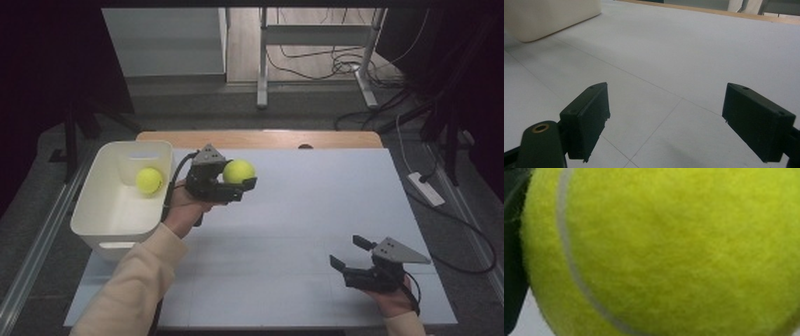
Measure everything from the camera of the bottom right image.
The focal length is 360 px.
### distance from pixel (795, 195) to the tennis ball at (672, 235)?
22 mm.

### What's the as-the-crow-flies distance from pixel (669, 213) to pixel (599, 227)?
10 mm.

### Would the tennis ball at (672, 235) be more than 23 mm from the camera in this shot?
Yes.

